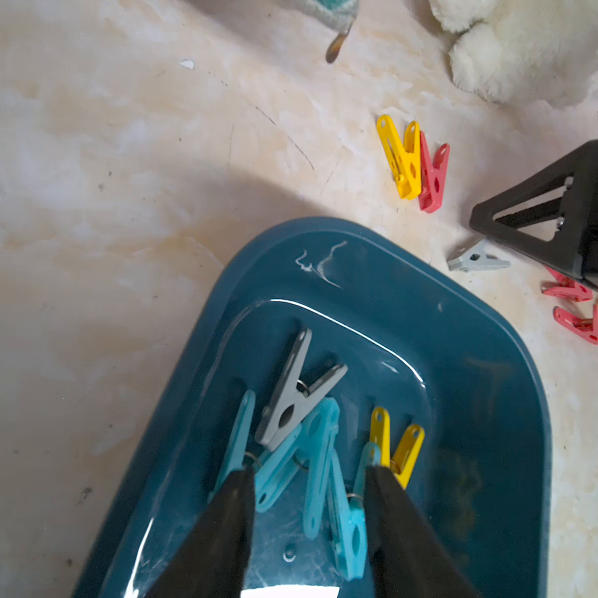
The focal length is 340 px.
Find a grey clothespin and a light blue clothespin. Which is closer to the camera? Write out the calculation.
Grey clothespin: pixel (470, 260), depth ~ 23.6 cm
Light blue clothespin: pixel (310, 441), depth ~ 15.7 cm
Comparison: 15.7 < 23.6
Closer: light blue clothespin
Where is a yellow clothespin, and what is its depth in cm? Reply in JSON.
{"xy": [403, 156], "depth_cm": 22.5}
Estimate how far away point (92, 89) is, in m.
0.159
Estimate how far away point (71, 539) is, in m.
0.125
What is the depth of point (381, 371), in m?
0.193
